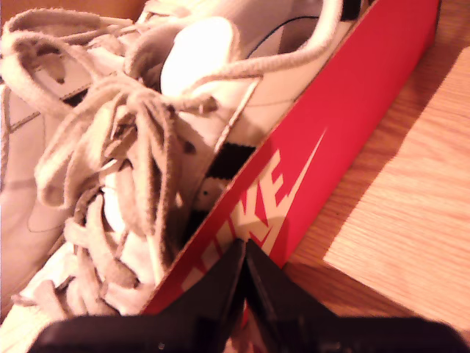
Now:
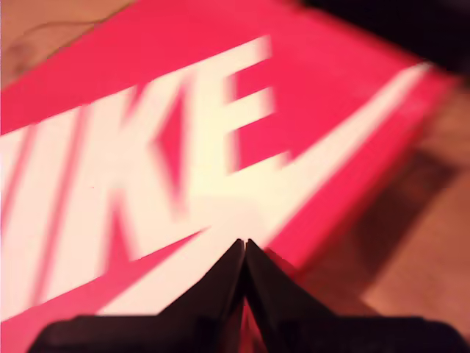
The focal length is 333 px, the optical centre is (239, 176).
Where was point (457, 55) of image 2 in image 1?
out of view
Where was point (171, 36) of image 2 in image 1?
out of view
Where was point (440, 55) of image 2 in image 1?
out of view
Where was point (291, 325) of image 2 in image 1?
on the gripper
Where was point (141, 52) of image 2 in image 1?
out of view
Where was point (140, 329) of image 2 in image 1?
on the gripper
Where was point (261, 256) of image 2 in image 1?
on the gripper
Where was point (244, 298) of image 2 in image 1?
on the gripper
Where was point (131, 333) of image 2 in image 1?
on the gripper
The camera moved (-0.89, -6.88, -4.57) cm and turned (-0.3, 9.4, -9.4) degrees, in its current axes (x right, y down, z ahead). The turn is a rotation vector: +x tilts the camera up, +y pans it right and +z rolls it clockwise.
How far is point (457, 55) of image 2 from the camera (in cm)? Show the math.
In image 1: out of view, so can't triangulate
Depth by eye ≈ 34.0 cm
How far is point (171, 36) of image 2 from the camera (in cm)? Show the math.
In image 1: out of view, so can't triangulate
Depth by eye ≈ 23.3 cm
